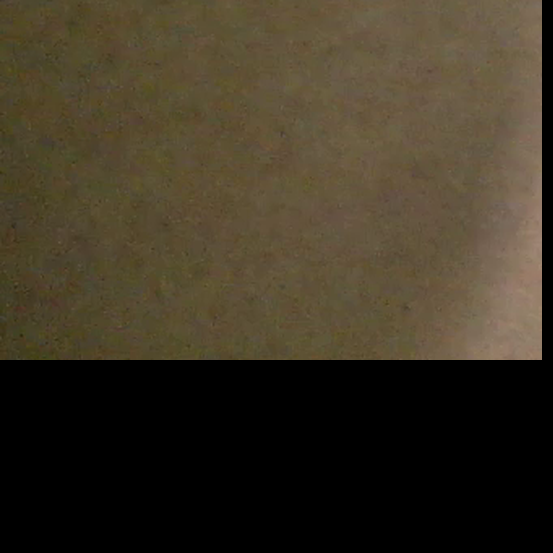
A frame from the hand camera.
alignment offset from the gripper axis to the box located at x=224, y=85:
left 0.4 inches, up 2.1 inches
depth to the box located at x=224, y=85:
1.9 inches
